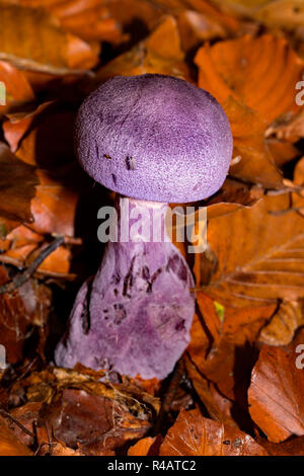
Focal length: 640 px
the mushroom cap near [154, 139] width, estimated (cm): 4.4
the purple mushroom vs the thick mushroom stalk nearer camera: purple mushroom
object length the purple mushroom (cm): 8.6
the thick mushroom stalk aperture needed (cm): 3.9
